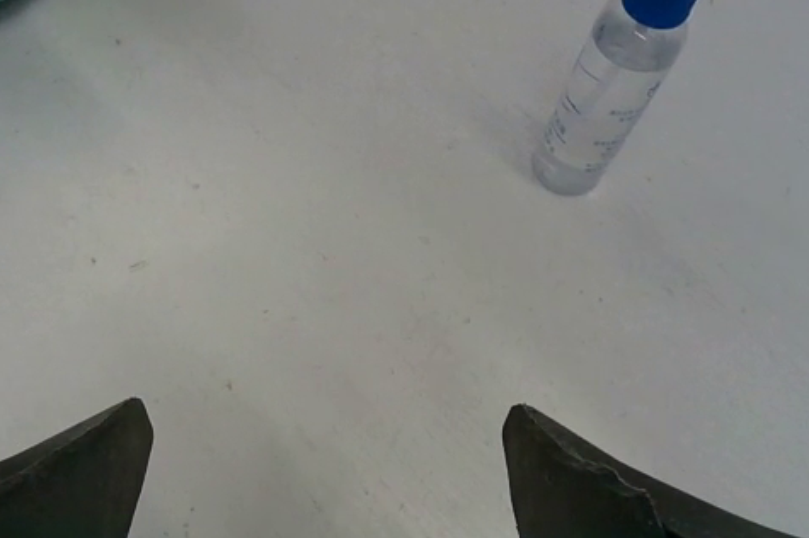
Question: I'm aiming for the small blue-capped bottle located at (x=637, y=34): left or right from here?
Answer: right

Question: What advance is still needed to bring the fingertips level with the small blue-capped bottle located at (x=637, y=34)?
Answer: about 14.2 centimeters

